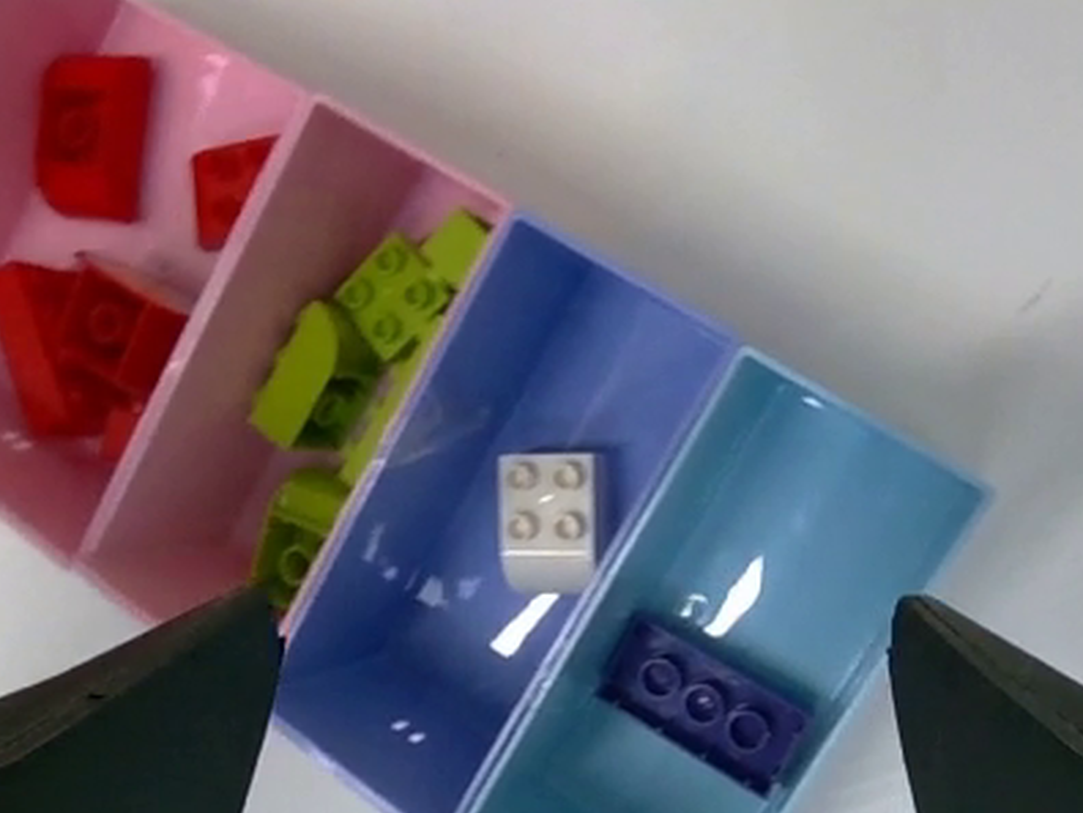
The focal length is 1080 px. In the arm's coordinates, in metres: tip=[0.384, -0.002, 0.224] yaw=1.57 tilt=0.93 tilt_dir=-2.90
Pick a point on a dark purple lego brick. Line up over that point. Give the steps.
Dark purple lego brick: pixel (709, 707)
Going straight down, the gripper lands at: (803, 558)
Offset right in the picture: about -0.029 m
Offset up in the picture: about -0.048 m
Picture right, in the arm's axes = (cos(yaw), sin(yaw)) = (cos(1.57), sin(1.57)) = (0.001, 1.000)
Picture up, in the arm's axes = (-sin(yaw), cos(yaw)) = (-1.000, 0.001)
Move = offset right * picture right + offset up * picture up = -0.029 * (0.001, 1.000) + (-0.048) * (-1.000, 0.001) = (0.048, -0.029) m
New position = tip + move = (0.384, -0.002) + (0.048, -0.029) = (0.432, -0.031) m
Distance to move = sqrt(0.048^2 + (-0.029)^2) = 0.056 m
Lined up to begin with (within 0.02 m)? 0.056 >= 0.02, so no
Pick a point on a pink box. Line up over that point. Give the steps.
Pink box: pixel (162, 524)
Going straight down, the gripper lands at: (803, 558)
Offset right in the picture: about -0.208 m
Offset up in the picture: about 0.010 m
Picture right, in the arm's axes = (cos(yaw), sin(yaw)) = (cos(1.57), sin(1.57)) = (0.001, 1.000)
Picture up, in the arm's axes = (-sin(yaw), cos(yaw)) = (-1.000, 0.001)
Move = offset right * picture right + offset up * picture up = -0.208 * (0.001, 1.000) + 0.010 * (-1.000, 0.001) = (-0.010, -0.208) m
New position = tip + move = (0.384, -0.002) + (-0.010, -0.208) = (0.374, -0.210) m
Distance to move = sqrt((-0.010)^2 + (-0.208)^2) = 0.208 m
Lined up to begin with (within 0.02 m)? 0.208 >= 0.02, so no
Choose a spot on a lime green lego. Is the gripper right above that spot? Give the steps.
Lime green lego: pixel (313, 395)
Going straight down, the gripper lands at: (803, 558)
Offset right in the picture: about -0.154 m
Offset up in the picture: about 0.053 m
Picture right, in the arm's axes = (cos(yaw), sin(yaw)) = (cos(1.57), sin(1.57)) = (0.001, 1.000)
Picture up, in the arm's axes = (-sin(yaw), cos(yaw)) = (-1.000, 0.001)
Move = offset right * picture right + offset up * picture up = -0.154 * (0.001, 1.000) + 0.053 * (-1.000, 0.001) = (-0.053, -0.154) m
New position = tip + move = (0.384, -0.002) + (-0.053, -0.154) = (0.331, -0.156) m
Distance to move = sqrt((-0.053)^2 + (-0.154)^2) = 0.163 m
Lined up (within 0.02 m)? 0.163 >= 0.02, so no
